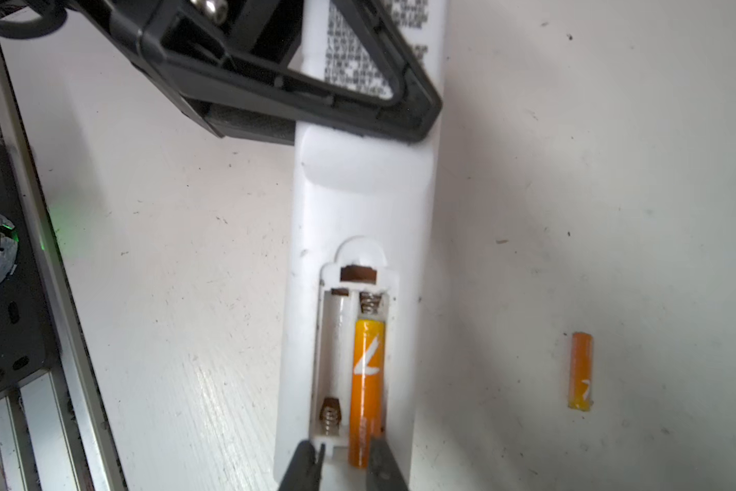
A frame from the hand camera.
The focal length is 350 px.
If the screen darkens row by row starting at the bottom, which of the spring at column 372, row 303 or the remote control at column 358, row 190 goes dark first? the spring
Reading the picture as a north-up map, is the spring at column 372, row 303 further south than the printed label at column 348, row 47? yes
